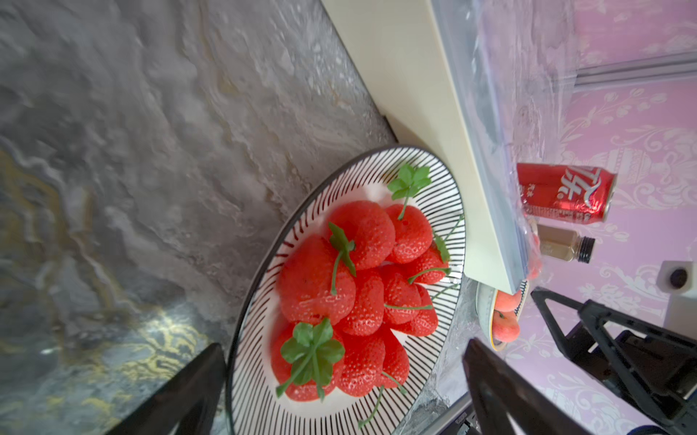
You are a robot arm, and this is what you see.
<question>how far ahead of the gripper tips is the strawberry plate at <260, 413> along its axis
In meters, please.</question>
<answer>The approach-axis offset between the TCP and the strawberry plate at <260, 413> is 0.006 meters.</answer>
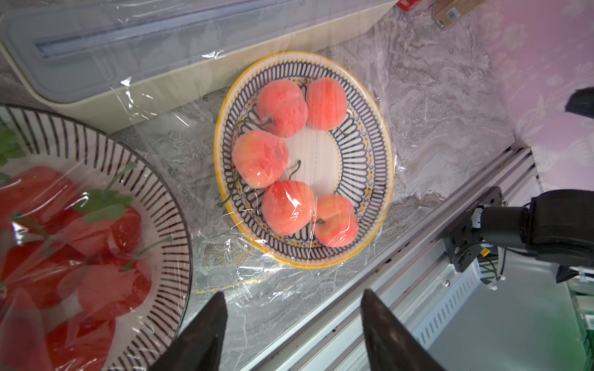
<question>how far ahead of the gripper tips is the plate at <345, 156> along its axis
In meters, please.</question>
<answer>The approach-axis offset between the TCP and the plate at <345, 156> is 0.183 meters.</answer>
